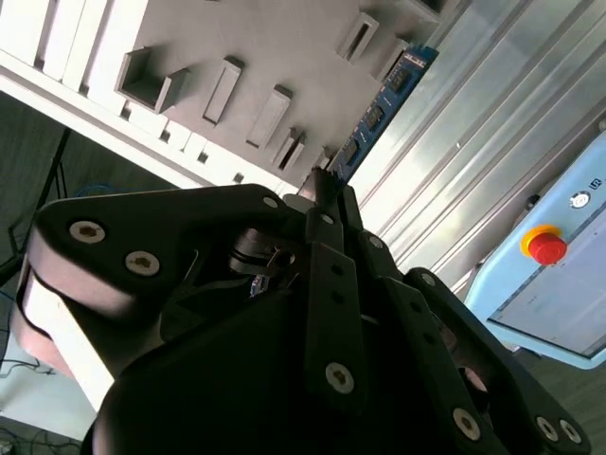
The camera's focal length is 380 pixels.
Measured in 3D, the distance from the red stop button at pixel (546,246) to the ram at pixel (383,105) is eleven inches.
The depth at the ram at pixel (383,105) is six inches.
The range from the camera to the red stop button at pixel (546,246) is thirteen inches.
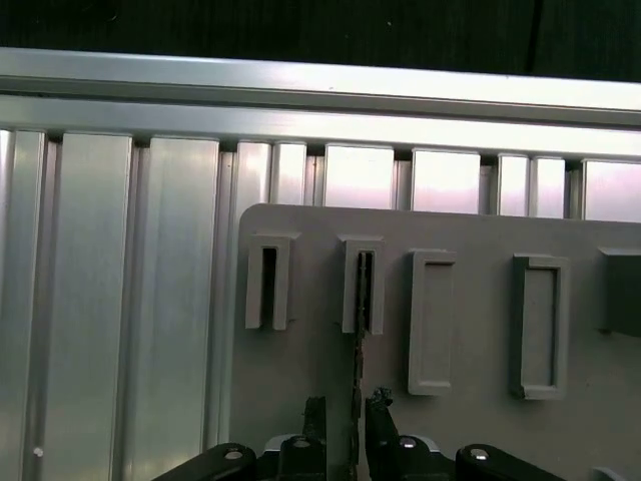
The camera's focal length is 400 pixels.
Measured in 3D, the distance from the grey fixture block at pixel (471,332) to the point at (182,398) is five inches.
The depth at the point at (129,339) is seven inches.
The range from the camera to the point at (254,385) is seven inches.
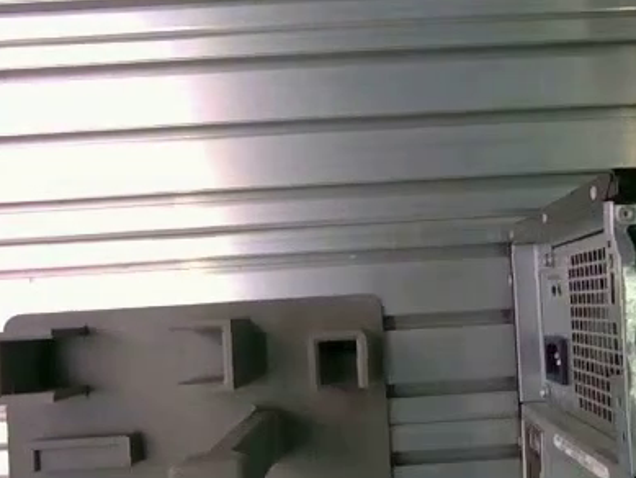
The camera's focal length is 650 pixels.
Measured in 3D, the distance from the point at (226,143) to the point at (394,311) is six inches.
The depth at the point at (394,311) is fifteen inches.
The range from the camera to the point at (540,92) is fifteen inches.
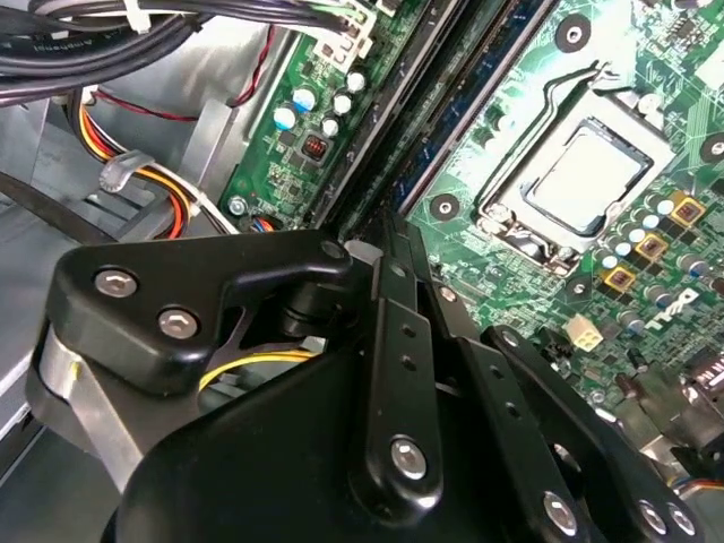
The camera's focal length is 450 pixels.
Measured in 3D, the distance from the CPU socket at pixel (588,171) to the point at (591,428) is four inches.
The depth at the CPU socket at pixel (588,171) is seven inches.
The range from the camera to the point at (304,41) is six inches.
